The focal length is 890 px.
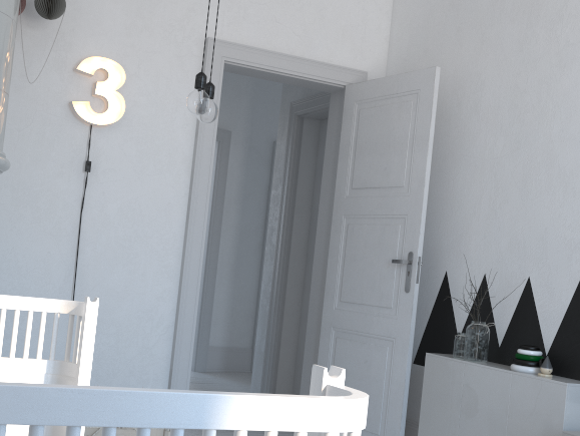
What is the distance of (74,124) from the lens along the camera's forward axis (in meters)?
4.57

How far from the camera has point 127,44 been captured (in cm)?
470

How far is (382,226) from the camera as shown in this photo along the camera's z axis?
474 centimetres

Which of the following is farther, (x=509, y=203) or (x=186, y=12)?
(x=186, y=12)

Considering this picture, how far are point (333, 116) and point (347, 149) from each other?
0.34 metres

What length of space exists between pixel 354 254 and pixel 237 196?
3.34 m

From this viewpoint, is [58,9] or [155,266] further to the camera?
[155,266]

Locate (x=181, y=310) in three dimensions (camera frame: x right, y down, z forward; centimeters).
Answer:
(-58, 50, 475)

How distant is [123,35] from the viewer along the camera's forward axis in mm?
4687

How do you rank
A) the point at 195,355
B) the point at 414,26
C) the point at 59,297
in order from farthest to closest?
the point at 195,355, the point at 414,26, the point at 59,297

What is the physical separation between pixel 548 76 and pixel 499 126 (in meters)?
0.37

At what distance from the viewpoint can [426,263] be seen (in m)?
4.74

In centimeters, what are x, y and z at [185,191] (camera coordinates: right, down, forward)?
(-57, -14, 482)

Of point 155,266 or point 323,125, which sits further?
point 323,125

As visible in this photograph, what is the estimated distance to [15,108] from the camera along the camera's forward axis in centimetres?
444

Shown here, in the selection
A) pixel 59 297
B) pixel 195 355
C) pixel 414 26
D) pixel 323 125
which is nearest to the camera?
pixel 59 297

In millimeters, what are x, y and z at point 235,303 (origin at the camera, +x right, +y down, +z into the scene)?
(-498, 784, 8142)

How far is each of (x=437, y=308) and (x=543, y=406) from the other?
43.6 inches

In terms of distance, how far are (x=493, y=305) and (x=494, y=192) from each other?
54 cm

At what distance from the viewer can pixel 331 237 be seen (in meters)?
5.13

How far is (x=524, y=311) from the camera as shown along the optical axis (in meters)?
3.99

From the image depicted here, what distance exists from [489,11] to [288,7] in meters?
1.18

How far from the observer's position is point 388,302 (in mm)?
4623
